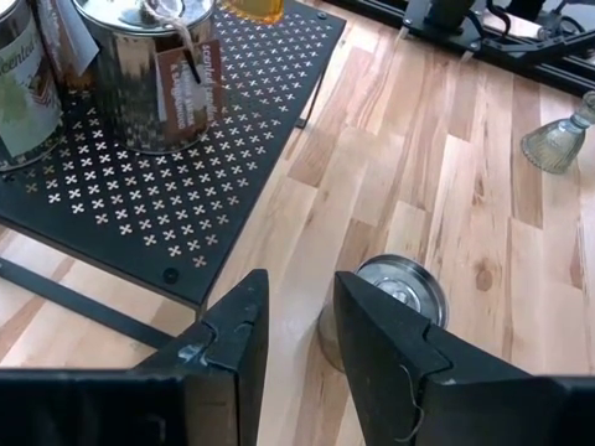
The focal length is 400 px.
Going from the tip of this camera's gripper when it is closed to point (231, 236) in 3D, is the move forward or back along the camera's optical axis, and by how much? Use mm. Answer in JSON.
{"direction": "forward", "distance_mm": 136}

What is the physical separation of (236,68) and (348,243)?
21.0 centimetres

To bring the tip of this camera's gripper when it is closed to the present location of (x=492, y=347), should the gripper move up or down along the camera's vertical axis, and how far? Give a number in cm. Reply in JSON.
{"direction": "down", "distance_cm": 10.2}

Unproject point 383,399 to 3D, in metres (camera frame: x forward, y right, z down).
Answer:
(0.075, 0.016, 0.033)

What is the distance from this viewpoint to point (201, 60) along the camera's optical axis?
0.739 feet

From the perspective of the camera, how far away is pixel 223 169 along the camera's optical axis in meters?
0.271

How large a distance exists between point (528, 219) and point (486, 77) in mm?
275

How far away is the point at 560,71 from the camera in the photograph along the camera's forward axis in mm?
687

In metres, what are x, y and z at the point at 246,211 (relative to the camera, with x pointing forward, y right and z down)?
(0.257, -0.034, -0.008)

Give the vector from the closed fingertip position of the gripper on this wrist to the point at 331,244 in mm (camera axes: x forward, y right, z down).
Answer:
(319, 33, 3)

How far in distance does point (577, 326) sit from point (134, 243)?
45.5cm

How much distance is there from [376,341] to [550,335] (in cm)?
43.9

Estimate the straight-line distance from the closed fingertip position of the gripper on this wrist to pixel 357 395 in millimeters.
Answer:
30

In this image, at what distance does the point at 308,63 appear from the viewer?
13.86 inches

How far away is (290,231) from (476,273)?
209 mm

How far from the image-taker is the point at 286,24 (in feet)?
1.241

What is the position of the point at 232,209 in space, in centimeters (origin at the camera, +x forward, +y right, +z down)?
(25.5, -4.2, -0.8)

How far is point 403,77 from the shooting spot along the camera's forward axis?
61.7 cm

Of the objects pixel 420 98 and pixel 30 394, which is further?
pixel 420 98

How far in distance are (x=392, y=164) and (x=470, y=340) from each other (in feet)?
0.730

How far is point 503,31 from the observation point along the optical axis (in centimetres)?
70.6

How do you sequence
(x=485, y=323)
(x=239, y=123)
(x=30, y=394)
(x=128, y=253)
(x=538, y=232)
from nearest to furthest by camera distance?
(x=30, y=394) → (x=128, y=253) → (x=239, y=123) → (x=485, y=323) → (x=538, y=232)

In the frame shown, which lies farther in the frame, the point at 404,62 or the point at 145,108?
the point at 404,62

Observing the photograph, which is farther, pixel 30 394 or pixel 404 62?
pixel 404 62

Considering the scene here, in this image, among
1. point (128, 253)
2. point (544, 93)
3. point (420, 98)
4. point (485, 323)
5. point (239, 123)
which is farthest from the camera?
point (544, 93)

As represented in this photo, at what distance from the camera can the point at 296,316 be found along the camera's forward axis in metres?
0.378

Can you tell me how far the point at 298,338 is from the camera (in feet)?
1.203
